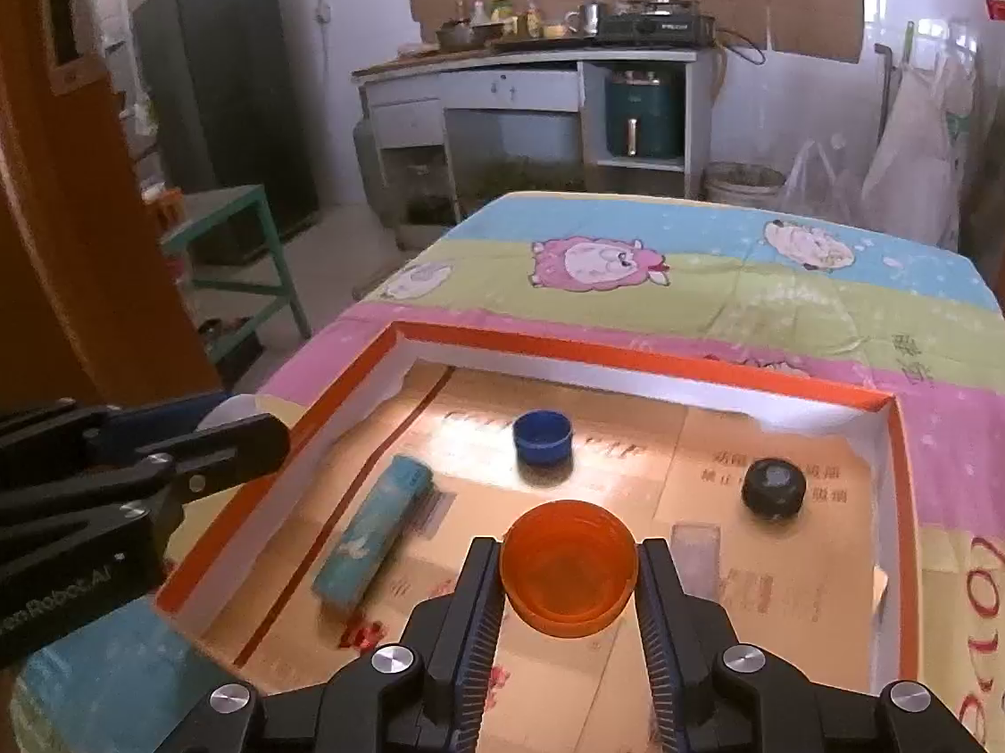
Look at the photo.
- the black cap at (774, 486) camera distance: 236 mm
- required jaw opening for the blue cap at (541, 434): 29 mm
- the blue cap at (541, 434) camera distance: 280 mm
- distance from the orange cap at (566, 558) to the black cap at (774, 486): 152 mm
